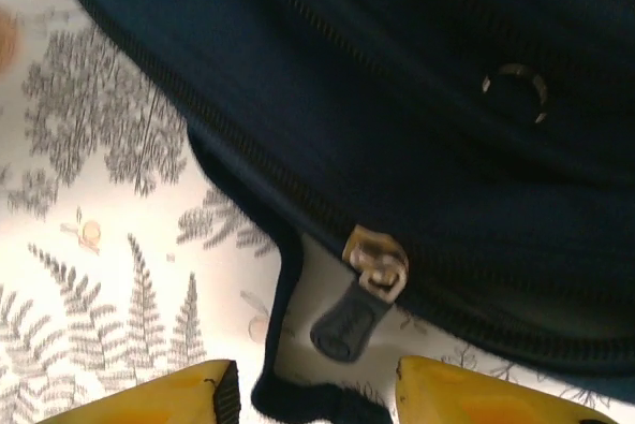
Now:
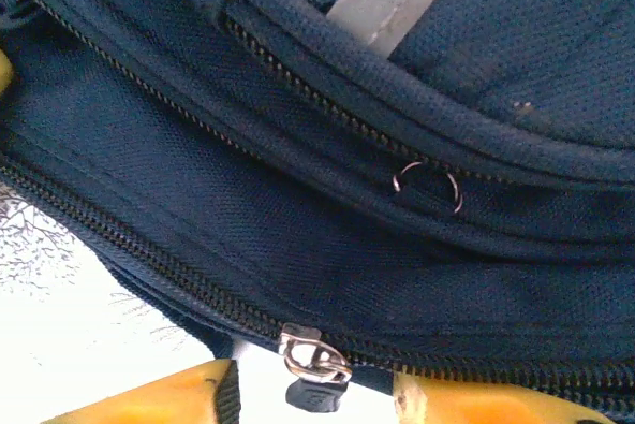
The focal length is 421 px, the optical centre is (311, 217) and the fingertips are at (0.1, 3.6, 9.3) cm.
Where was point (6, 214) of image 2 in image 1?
[128, 107]
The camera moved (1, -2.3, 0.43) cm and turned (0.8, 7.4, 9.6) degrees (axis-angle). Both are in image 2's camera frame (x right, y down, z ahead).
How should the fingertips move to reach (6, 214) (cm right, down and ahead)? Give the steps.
In image 1: (128, 107)
Lens distortion: small
With the camera's turn undone = (128, 107) rotated by (-0.8, -7.4, -9.6) degrees = (43, 145)
Parallax in y = 145 - 214 = -69 px
Pixels from centre = 145 - 217 = -72 px
Depth = (focal length * move down - pixels from centre * move ahead) / parallax = (421 * (-2.3) - (-72) * 0.43) / (-69) = (-968.3 - (-30.96)) / (-69) = -937.34 / (-69) = 13.6 cm
Right of the camera = (x - centre x) * depth / focal length = (6 - 311) * 13.6 / 421 = -9.9 cm
Down from the camera = (y - centre y) * depth / focal length = (214 - 217) * 13.6 / 421 = -0.1 cm
From the fingertips = (right, down, depth) - fingertips = (-9.9, -0.1, 13.6) - (0.1, 3.6, 9.3) = (-10.0, -3.7, 4.3) cm
Between the fingers? no
